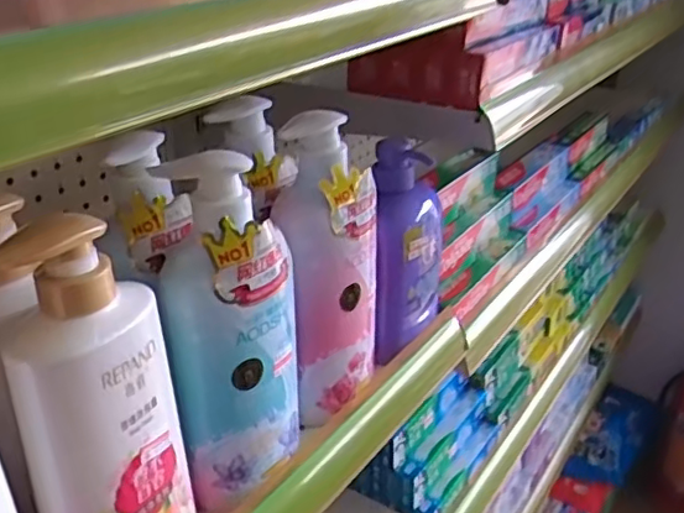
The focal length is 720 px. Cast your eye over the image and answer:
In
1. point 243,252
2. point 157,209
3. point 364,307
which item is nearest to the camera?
point 243,252

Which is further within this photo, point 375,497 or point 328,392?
point 375,497

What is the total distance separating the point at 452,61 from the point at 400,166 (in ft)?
0.360

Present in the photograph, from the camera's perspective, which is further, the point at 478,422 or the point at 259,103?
the point at 478,422

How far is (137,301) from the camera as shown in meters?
0.367

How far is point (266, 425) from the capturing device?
1.517ft

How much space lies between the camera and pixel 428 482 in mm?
867

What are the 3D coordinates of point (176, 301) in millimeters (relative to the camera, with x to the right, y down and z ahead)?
(-94, 25, 410)

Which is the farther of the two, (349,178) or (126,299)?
(349,178)

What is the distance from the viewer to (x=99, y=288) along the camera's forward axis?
0.342m

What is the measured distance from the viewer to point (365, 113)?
2.248ft

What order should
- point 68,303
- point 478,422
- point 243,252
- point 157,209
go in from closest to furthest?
1. point 68,303
2. point 243,252
3. point 157,209
4. point 478,422

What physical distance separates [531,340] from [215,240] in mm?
834

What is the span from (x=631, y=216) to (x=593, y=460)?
651 mm

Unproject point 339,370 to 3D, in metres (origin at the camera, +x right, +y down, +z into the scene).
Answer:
(-0.002, 0.085, 0.537)

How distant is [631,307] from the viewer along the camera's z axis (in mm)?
1942

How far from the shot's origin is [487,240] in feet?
2.709

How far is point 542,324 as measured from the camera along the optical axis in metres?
1.166

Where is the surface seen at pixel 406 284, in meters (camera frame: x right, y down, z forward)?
(0.054, 0.024, 0.604)

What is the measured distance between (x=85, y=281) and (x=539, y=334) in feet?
3.085

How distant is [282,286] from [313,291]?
0.068m

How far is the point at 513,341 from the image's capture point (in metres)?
1.069

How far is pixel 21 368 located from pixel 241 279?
0.410 ft
